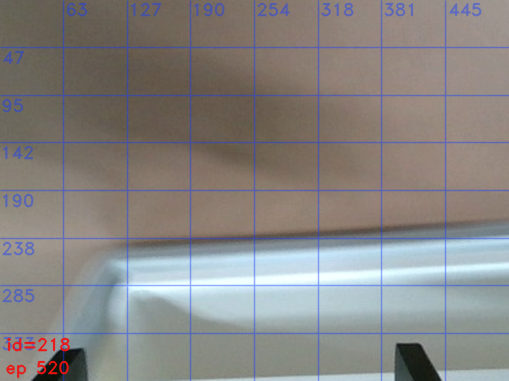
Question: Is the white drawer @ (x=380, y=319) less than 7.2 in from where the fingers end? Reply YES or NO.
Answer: YES

